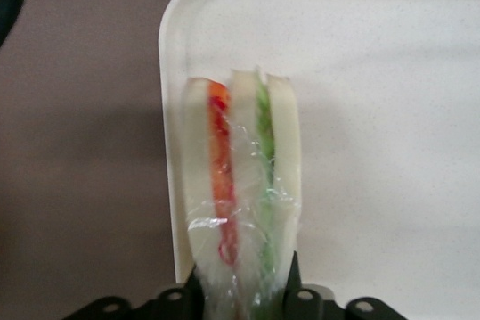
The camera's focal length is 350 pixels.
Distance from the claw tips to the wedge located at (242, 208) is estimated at 49 millimeters.
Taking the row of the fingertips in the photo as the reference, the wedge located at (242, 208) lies above it.
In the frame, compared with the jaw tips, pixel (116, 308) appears lower.
